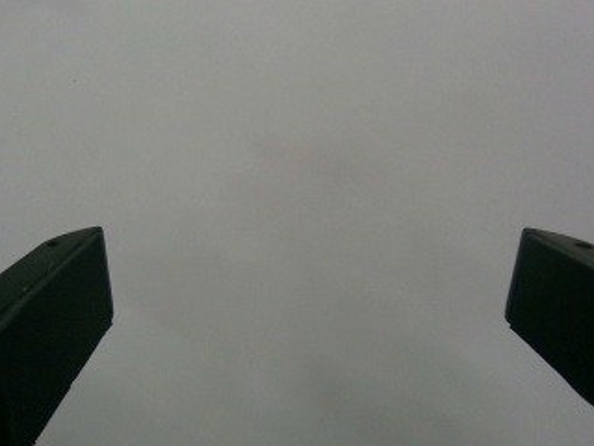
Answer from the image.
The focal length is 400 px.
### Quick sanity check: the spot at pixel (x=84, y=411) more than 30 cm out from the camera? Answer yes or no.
no

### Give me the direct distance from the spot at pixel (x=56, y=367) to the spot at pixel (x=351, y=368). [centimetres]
~11.5 cm

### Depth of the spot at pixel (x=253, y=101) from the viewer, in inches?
~9.2 in

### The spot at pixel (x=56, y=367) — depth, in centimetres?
~6.8 cm

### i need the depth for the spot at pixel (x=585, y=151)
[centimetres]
~21.0 cm

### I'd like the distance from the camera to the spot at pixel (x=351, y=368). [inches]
~6.3 in

